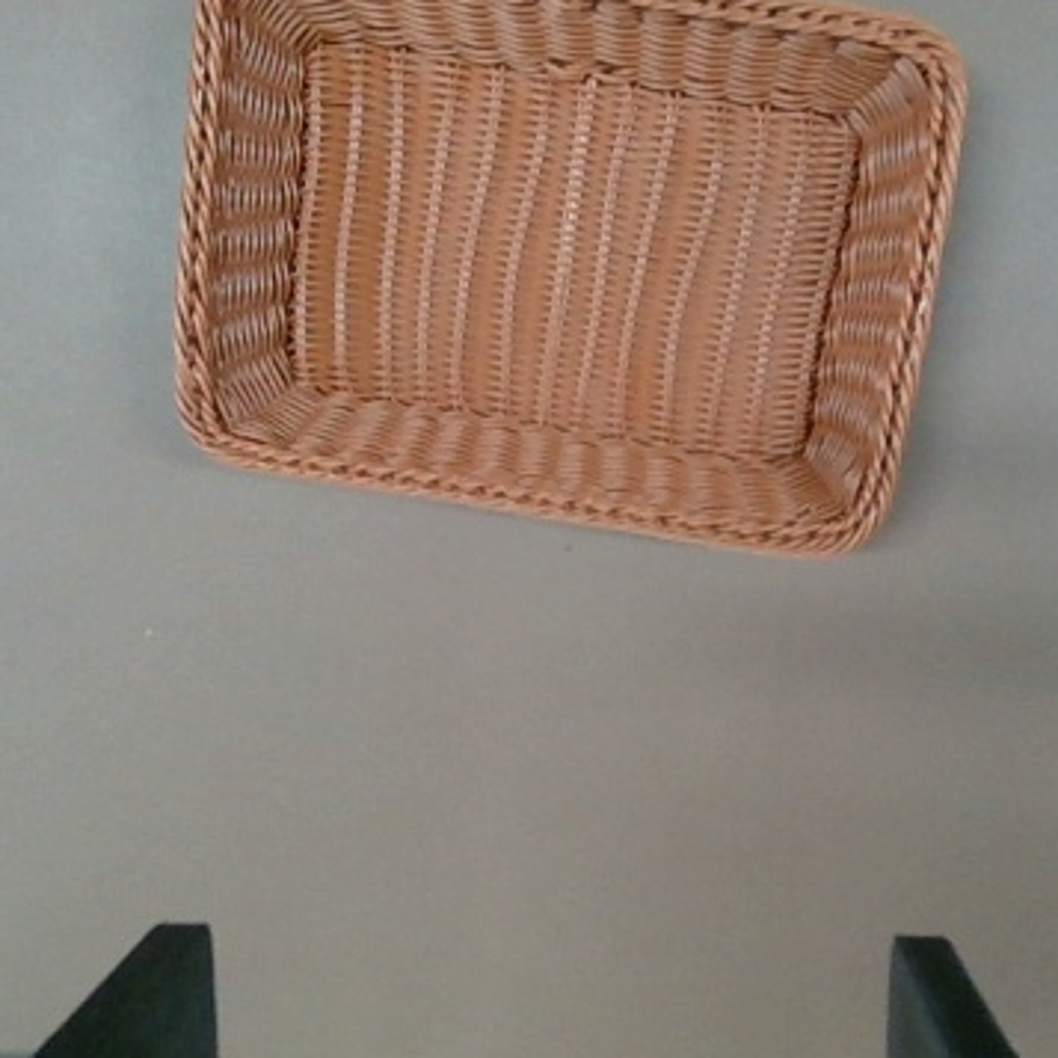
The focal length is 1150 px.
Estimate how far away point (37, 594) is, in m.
0.625
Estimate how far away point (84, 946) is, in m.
0.671
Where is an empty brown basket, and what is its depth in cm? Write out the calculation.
Pixel: (229, 223)
Opposite edges: (184, 175), (932, 301)
Apparent span = √((932 - 184)² + (301 - 175)²) = 759 px
True span ≈ 34.7 cm
Distance = focal length × true span / apparent span = 1150 × 34.7 / 759 = 52.6 cm
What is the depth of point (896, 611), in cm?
61.9
